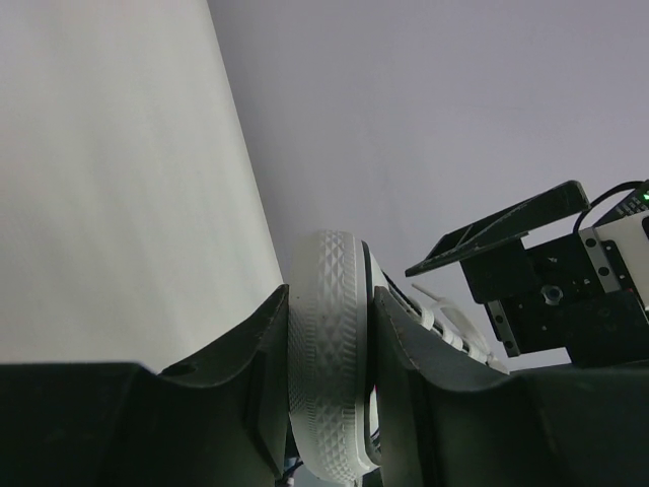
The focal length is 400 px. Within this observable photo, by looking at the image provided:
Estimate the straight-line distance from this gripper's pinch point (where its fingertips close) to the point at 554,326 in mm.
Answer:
203

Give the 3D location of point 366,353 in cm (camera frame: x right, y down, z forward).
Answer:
(1.2, 3.5, 12.7)

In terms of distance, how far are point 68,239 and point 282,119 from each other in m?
0.49

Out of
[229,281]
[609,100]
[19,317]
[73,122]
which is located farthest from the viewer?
[609,100]

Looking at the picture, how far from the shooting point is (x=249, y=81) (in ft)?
2.26

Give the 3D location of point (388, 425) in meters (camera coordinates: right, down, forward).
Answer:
(0.016, 0.048, 0.104)

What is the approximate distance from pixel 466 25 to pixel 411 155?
22.0 cm

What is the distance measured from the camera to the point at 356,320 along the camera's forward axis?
0.13 meters

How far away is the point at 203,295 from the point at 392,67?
48.3cm

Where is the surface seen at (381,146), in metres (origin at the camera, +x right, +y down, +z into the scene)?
(0.092, -0.172, 0.700)

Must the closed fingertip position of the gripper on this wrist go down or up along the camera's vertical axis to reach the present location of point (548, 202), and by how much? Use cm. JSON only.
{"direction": "up", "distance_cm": 4.6}

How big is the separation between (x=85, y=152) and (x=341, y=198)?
482 mm

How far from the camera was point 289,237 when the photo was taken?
2.523 ft

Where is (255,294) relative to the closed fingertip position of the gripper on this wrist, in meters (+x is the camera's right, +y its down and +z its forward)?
(-0.112, 0.056, 0.443)

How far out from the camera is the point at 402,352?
0.277 ft

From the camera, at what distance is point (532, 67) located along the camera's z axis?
0.63 m

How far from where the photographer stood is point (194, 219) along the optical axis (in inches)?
17.69

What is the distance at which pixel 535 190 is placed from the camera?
0.69 m

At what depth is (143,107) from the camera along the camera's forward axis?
38.9 centimetres

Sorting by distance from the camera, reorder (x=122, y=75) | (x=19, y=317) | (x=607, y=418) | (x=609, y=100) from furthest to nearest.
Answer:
1. (x=609, y=100)
2. (x=122, y=75)
3. (x=19, y=317)
4. (x=607, y=418)

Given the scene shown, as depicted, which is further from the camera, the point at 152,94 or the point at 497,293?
the point at 152,94

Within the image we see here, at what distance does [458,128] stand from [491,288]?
46.1 cm

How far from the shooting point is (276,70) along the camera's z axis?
680mm

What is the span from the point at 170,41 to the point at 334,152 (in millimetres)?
324

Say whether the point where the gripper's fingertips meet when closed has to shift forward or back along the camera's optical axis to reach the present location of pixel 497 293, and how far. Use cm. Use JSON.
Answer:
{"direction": "forward", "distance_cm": 13.9}

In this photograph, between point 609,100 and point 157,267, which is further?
point 609,100
